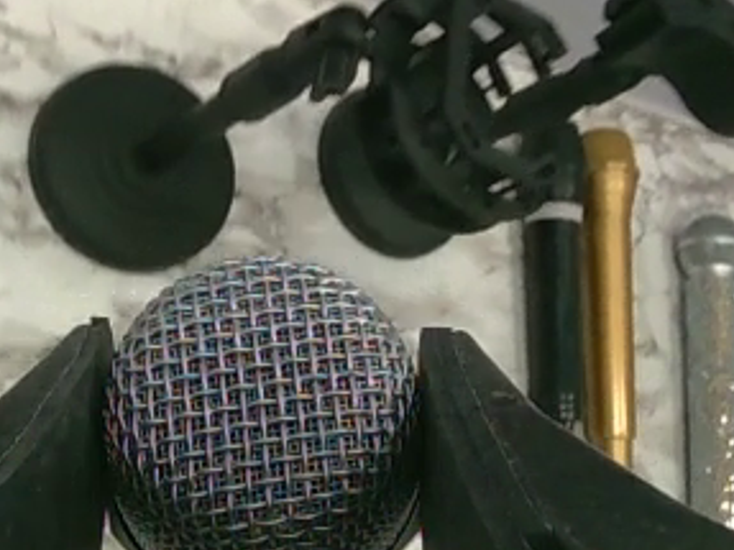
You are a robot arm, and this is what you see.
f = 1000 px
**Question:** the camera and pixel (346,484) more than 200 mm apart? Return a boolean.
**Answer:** false

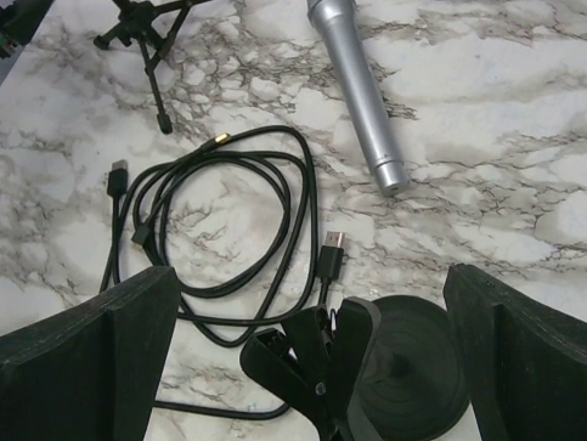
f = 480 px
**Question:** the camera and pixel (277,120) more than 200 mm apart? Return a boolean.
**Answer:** true

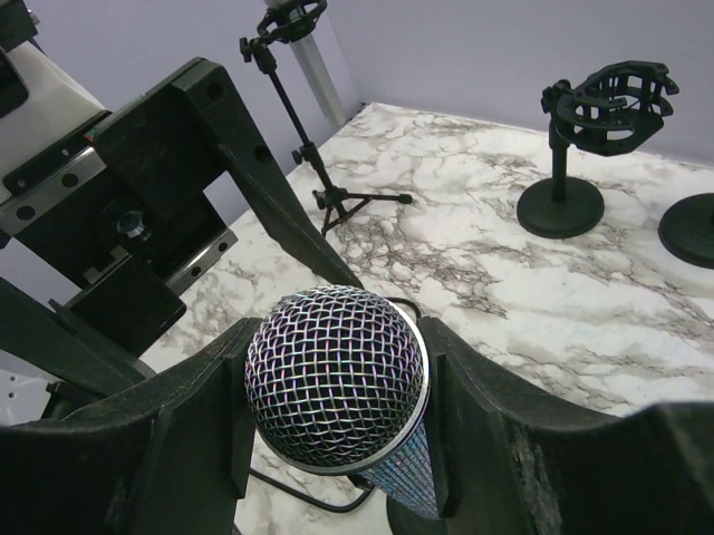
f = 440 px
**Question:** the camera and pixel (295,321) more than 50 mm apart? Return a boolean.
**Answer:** true

